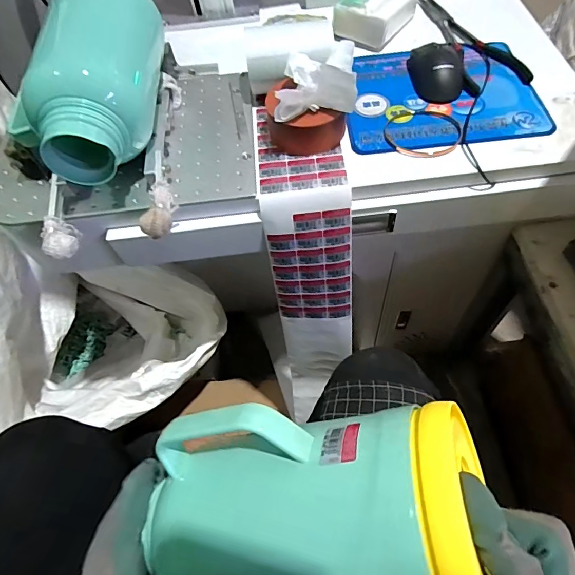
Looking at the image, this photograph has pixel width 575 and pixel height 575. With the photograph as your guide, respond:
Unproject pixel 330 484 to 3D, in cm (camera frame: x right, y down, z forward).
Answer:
(2.7, 12.2, 25.8)

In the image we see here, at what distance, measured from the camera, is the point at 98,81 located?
17.65 inches

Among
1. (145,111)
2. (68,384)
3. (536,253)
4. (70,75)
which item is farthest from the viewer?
(68,384)

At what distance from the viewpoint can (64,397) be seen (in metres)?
0.879

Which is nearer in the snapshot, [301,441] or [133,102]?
[301,441]

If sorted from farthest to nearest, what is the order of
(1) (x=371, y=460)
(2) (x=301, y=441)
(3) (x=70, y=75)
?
1. (3) (x=70, y=75)
2. (2) (x=301, y=441)
3. (1) (x=371, y=460)

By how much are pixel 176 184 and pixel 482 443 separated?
2.808 feet

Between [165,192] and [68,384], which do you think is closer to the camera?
[165,192]

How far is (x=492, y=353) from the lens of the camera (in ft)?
3.029

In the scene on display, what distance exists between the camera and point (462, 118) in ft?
1.711

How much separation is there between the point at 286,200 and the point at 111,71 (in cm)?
23.7

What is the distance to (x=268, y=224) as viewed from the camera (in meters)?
0.509

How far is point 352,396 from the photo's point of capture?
0.438 meters

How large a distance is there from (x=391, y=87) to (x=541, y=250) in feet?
1.003

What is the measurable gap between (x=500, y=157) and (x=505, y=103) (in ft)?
0.340

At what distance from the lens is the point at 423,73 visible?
0.555 metres

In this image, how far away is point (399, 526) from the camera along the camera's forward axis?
22.7 cm

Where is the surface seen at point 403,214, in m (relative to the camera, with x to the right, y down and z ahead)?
(0.148, -0.093, 0.519)

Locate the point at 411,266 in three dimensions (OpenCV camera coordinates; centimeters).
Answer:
(19.9, -3.3, 65.0)

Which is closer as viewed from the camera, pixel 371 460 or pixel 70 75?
pixel 371 460

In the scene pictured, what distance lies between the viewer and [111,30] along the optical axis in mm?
474

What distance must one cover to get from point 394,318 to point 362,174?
14.81 inches

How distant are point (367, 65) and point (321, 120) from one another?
182 mm
